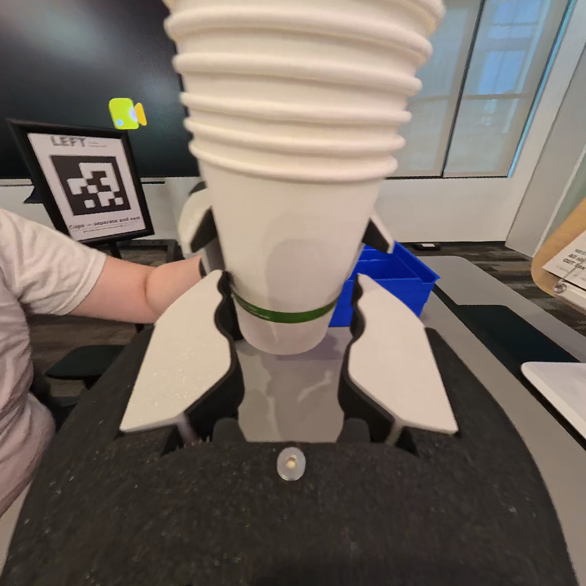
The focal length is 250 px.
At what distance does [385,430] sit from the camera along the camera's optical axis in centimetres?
6.4

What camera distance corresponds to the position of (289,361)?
38.5 centimetres

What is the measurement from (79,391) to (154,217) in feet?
6.908

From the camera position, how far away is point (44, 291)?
344mm

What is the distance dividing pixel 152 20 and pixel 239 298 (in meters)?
1.773

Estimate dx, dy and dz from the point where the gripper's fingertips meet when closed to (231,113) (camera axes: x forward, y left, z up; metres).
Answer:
(-0.072, 0.017, 0.042)

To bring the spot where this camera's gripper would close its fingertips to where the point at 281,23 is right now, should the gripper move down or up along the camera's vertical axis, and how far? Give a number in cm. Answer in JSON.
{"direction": "up", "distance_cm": 5.2}

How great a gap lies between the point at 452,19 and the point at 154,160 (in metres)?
2.773

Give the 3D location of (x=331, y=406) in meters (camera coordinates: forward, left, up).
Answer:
(0.315, -0.049, -0.146)

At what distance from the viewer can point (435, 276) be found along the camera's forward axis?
15.82 inches

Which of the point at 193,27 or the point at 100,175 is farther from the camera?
the point at 100,175

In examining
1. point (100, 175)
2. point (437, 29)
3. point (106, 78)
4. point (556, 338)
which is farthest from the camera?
point (437, 29)

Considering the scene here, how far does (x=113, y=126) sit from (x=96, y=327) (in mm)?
1233

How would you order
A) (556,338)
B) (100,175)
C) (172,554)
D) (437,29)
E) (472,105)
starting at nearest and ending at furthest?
(172,554)
(556,338)
(100,175)
(437,29)
(472,105)

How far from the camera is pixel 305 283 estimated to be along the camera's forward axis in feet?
0.365

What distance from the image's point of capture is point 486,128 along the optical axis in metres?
2.479

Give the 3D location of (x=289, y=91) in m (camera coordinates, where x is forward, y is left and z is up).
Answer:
(0.065, 0.001, 0.054)

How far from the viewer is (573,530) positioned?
20.8cm

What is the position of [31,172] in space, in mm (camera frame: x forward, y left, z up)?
(603, 641, 295)

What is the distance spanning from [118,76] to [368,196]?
1829 millimetres

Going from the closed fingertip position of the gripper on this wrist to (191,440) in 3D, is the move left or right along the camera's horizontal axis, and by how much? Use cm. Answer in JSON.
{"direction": "left", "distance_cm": 2.6}

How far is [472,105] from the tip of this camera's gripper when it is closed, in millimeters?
3377

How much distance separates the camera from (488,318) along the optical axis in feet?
1.536

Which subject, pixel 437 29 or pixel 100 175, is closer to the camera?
pixel 100 175

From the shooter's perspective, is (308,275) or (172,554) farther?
(308,275)

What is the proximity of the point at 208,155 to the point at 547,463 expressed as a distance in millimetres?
403

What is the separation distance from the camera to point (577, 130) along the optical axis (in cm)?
219.1
